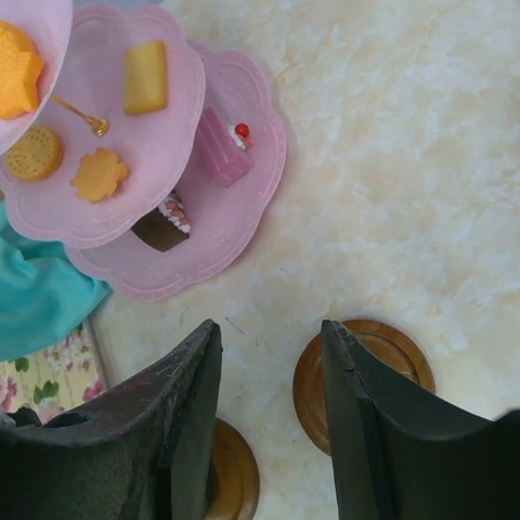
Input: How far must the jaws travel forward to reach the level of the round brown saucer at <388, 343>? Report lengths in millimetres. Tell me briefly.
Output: About 101 mm along the axis.
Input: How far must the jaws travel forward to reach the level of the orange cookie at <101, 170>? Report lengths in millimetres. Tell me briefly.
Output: About 198 mm along the axis.
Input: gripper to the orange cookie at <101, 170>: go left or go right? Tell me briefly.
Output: Left, judging by the image.
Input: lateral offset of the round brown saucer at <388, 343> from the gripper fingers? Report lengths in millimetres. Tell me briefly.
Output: From here, 82 mm right.
